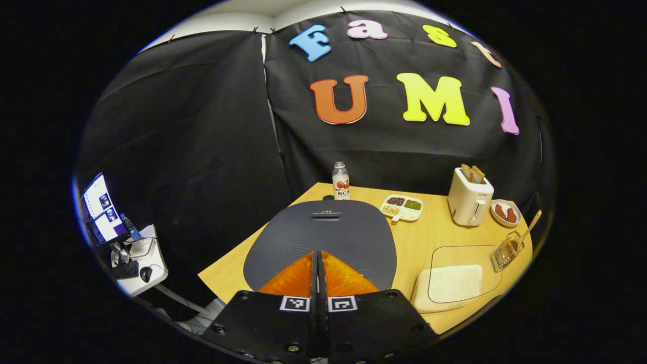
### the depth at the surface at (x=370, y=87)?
about 606 millimeters

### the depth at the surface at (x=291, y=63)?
about 687 millimeters

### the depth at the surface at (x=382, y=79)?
about 560 millimeters

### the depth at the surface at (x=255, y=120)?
about 820 millimeters

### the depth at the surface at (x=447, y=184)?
about 589 millimeters

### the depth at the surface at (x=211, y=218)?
about 713 millimeters

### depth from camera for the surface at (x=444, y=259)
about 264 millimeters

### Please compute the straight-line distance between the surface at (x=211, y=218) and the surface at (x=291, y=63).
about 1112 millimeters

